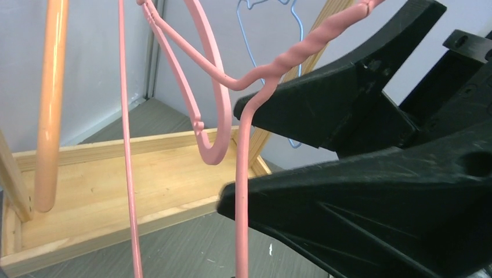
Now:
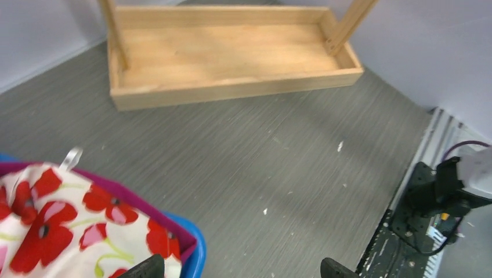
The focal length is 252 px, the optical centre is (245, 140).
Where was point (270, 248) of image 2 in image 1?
out of view
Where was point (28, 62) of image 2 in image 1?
out of view
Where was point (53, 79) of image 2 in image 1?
out of view
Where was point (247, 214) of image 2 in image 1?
out of view
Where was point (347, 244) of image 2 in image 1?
out of view
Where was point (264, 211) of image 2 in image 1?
out of view
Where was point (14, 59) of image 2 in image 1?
out of view
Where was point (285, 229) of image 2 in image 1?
out of view
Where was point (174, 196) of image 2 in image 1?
out of view
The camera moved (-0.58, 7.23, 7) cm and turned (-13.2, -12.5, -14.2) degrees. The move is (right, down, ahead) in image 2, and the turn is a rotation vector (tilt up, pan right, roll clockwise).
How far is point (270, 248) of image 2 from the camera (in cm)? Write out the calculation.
In image 1: out of view, so can't triangulate
Depth by eye ≈ 42.6 cm
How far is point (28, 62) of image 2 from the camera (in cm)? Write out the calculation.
In image 1: out of view, so can't triangulate
Depth by eye ≈ 41.9 cm
